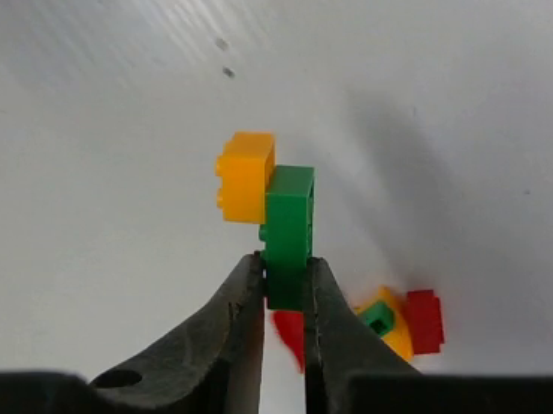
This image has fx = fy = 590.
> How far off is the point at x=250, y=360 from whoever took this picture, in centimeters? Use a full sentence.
The point at x=250, y=360 has a depth from the camera of 8.4 cm.
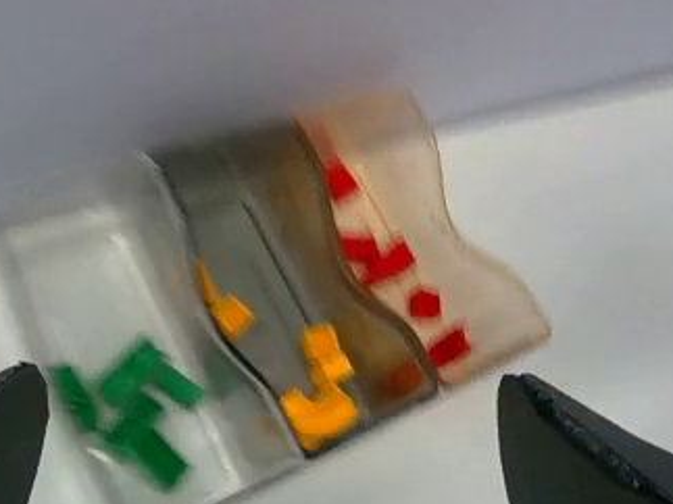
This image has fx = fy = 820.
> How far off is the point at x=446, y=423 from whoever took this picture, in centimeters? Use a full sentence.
The point at x=446, y=423 has a depth from the camera of 45.6 cm.
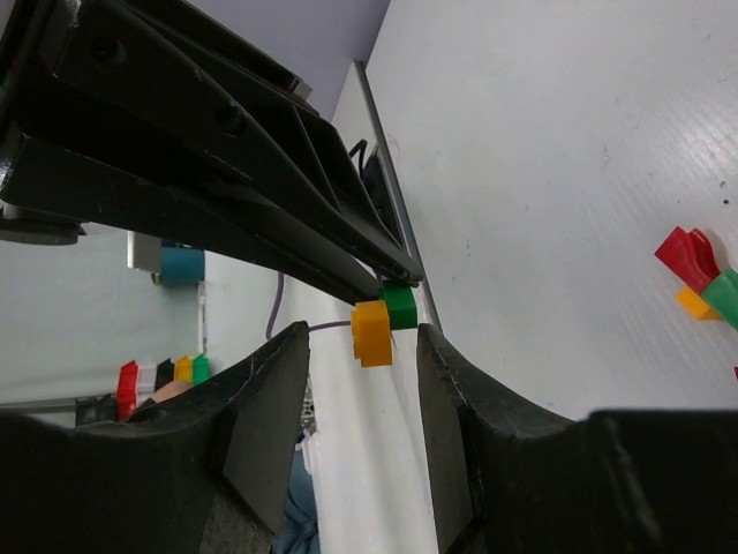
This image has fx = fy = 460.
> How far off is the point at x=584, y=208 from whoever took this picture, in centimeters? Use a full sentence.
The point at x=584, y=208 has a depth from the camera of 30.5 cm.
